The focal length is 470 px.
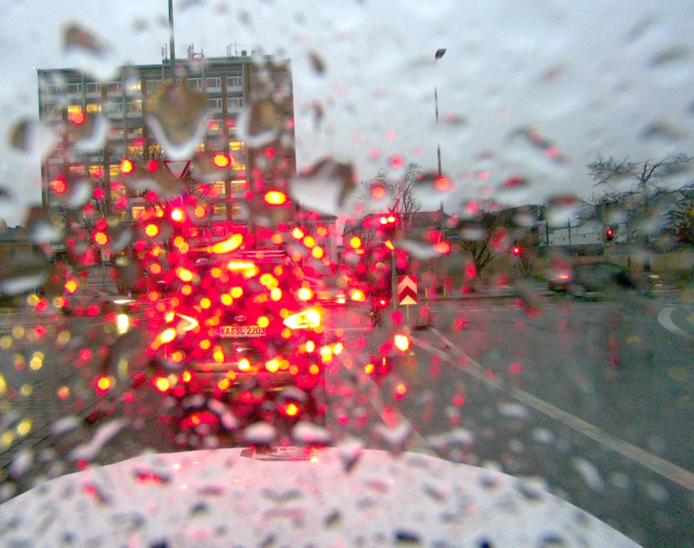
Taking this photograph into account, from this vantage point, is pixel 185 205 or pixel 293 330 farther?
pixel 185 205

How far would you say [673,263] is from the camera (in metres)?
61.4

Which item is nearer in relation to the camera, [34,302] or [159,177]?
[159,177]

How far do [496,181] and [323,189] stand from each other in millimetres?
5691

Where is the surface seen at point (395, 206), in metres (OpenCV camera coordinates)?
(1.49, -2.21, 15.94)

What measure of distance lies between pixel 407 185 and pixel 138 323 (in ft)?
31.1

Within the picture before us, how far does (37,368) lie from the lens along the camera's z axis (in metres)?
7.18

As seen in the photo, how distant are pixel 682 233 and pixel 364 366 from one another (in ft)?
122

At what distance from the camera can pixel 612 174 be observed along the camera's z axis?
49982 millimetres

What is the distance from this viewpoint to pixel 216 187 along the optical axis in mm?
12427

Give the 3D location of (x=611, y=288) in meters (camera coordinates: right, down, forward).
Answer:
(10.95, 0.63, 21.96)

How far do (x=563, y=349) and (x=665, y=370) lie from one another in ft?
5.85

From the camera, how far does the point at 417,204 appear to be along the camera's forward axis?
12772mm

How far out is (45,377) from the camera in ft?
19.5

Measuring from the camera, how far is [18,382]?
245 inches

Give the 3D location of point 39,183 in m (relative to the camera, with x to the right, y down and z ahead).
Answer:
(-51.40, -14.92, 70.25)

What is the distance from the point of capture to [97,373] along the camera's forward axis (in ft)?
20.2

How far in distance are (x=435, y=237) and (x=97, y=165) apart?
9032 millimetres

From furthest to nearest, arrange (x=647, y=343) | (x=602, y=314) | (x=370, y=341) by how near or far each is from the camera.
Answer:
(x=602, y=314) > (x=370, y=341) > (x=647, y=343)

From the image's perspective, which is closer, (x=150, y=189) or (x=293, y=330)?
(x=293, y=330)

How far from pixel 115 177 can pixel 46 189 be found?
74.6 metres

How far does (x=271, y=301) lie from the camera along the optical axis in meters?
4.85

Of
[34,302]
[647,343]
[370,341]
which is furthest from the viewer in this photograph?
[34,302]
